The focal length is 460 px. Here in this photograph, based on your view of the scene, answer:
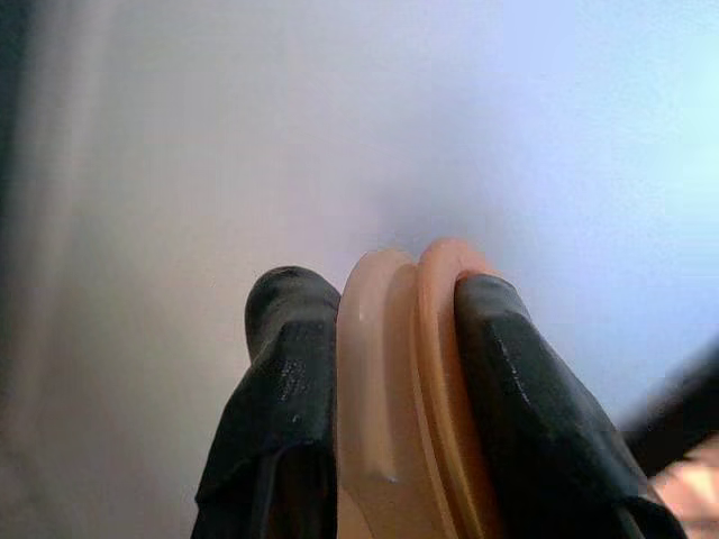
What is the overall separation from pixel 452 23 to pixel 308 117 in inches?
5.18

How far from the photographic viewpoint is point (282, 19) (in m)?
0.364

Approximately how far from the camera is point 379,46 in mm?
322

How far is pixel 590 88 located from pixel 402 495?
267 mm

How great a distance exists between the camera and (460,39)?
29.0cm

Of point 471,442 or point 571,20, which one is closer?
point 471,442

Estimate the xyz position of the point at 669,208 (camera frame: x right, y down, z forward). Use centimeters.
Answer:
(16.6, -3.4, 24.4)

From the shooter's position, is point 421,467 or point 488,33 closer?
point 421,467

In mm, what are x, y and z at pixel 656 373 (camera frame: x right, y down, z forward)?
(168, 59, 258)

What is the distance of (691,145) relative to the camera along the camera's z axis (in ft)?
0.769

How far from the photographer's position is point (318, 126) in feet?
1.189

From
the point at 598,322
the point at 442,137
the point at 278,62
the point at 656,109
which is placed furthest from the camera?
the point at 278,62

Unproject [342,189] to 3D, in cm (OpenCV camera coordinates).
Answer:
(-1.6, -6.4, 36.0)

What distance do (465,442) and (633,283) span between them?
243mm

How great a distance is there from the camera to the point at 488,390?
61 mm

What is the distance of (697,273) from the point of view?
241mm

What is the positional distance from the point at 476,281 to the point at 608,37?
0.776 feet

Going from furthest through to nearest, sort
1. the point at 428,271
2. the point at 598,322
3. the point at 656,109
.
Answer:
the point at 598,322 → the point at 656,109 → the point at 428,271

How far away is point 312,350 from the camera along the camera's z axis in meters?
0.065

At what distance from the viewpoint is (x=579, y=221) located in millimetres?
270

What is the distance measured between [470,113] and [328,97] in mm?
117

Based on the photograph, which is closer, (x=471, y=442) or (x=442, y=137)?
(x=471, y=442)

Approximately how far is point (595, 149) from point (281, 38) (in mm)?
257
